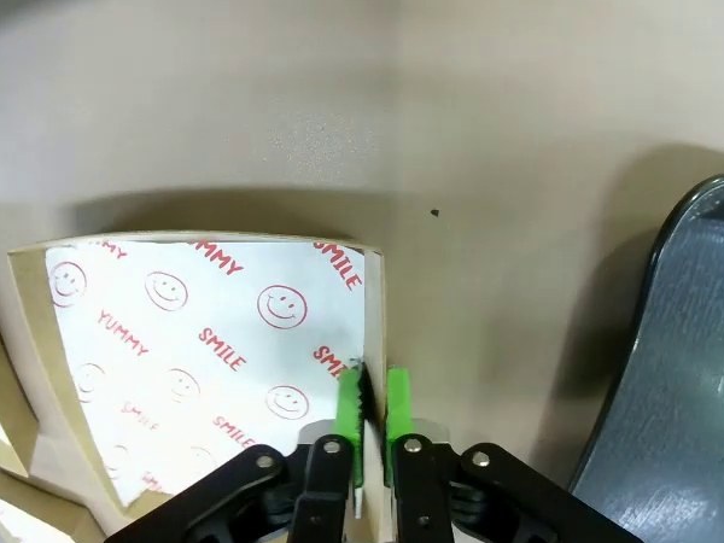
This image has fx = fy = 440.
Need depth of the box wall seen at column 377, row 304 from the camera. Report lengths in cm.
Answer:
13.3
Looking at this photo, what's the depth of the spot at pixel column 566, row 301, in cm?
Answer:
14.0
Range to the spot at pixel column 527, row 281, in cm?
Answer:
13.9
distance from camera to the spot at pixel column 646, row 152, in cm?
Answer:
11.8
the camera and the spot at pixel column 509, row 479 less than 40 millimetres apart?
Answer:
no
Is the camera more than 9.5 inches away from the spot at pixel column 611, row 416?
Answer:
no
